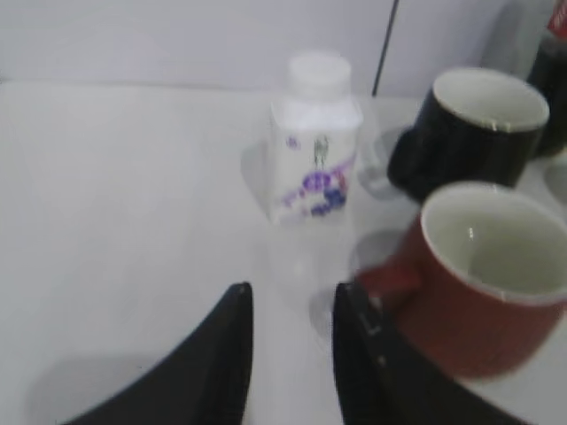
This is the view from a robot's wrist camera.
> Tell me the distance between the camera and point (303, 234).
(A) 0.318 m (B) 0.654 m
A
> If you measured straight from point (34, 359) to point (71, 324) with a ruler, what would you get?
(A) 0.005 m (B) 0.025 m (C) 0.011 m
B
> Of point (392, 139) and point (76, 202), which has the smaller depth?
(A) point (76, 202) (B) point (392, 139)
A
> At what distance from the camera does point (34, 359) appear?
(A) 0.240 m (B) 0.489 m (C) 0.994 m
A
